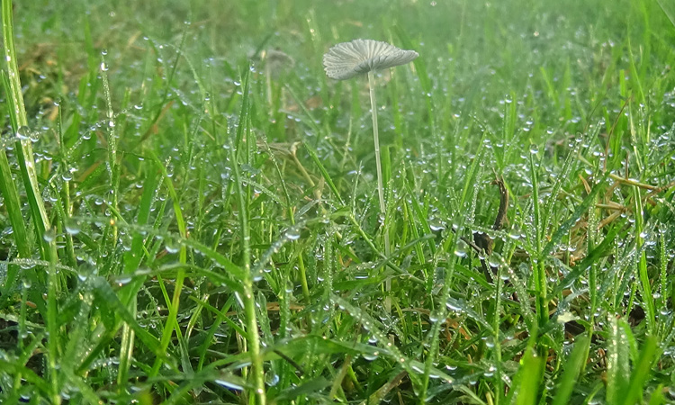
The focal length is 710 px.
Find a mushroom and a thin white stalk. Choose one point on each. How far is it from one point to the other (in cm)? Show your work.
Mushroom: pixel (369, 64), depth ≈ 17.4 cm
Thin white stalk: pixel (379, 180), depth ≈ 16.8 cm
Gap across the image ≈ 2.9 cm
Depth gap = 17.4 - 16.8 = 0.6 cm
Distance = sqrt(gap across the image^2 + depth gap^2) = sqrt(2.9^2 + 0.6^2) = 3.0 cm
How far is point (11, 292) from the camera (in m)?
0.156
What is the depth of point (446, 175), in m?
0.216
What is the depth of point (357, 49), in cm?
17.6
